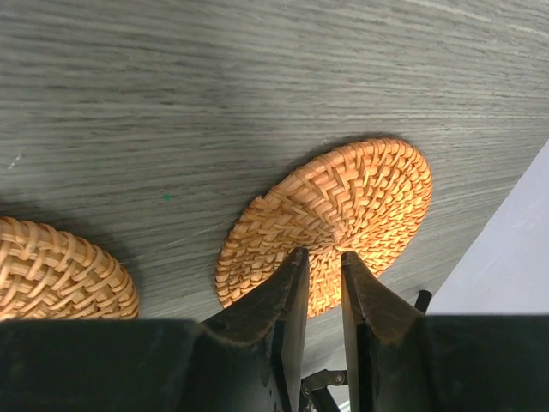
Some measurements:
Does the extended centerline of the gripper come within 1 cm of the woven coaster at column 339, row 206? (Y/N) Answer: N
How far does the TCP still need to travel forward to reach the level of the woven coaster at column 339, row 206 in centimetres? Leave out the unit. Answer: 0.8
